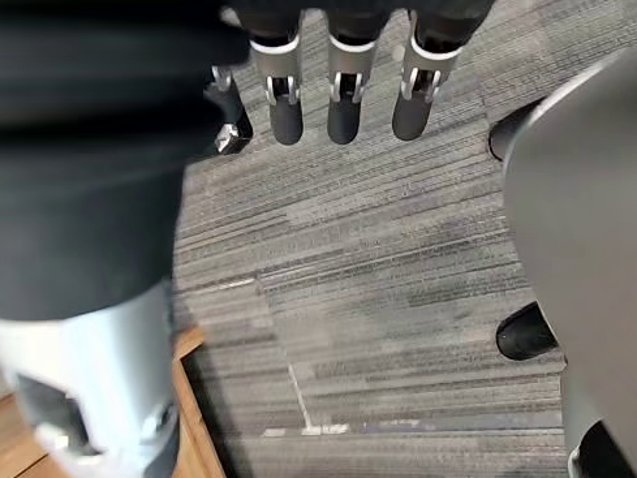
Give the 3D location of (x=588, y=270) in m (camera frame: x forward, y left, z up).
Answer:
(0.098, -0.067, -0.008)

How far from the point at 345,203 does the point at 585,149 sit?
0.552 meters

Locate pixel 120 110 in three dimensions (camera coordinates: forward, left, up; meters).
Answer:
(0.050, 0.025, 0.017)

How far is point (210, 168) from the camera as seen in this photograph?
714 millimetres

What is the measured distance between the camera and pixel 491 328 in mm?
603

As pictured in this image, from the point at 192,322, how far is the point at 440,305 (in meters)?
0.496

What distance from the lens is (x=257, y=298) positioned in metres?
0.744

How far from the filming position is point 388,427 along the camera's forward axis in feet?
2.285

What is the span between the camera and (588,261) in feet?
0.320

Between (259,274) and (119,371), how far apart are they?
0.670m

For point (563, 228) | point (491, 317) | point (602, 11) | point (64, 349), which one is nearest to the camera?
point (64, 349)

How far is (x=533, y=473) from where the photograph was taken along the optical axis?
2.033ft

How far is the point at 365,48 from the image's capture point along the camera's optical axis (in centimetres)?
12.4

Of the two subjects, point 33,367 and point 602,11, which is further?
point 602,11

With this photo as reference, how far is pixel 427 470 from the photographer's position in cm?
68.4

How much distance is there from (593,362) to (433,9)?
3.85 inches

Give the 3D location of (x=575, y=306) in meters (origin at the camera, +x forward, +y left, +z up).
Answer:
(0.106, -0.069, -0.018)

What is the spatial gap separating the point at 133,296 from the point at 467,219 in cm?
57.2

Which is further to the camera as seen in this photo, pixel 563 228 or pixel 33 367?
pixel 563 228

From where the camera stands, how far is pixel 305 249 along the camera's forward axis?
686 mm

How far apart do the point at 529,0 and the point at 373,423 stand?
68.7 cm

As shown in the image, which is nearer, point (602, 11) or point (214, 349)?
point (602, 11)

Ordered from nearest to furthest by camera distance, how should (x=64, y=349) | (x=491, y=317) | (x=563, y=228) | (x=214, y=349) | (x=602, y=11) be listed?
(x=64, y=349), (x=563, y=228), (x=602, y=11), (x=491, y=317), (x=214, y=349)
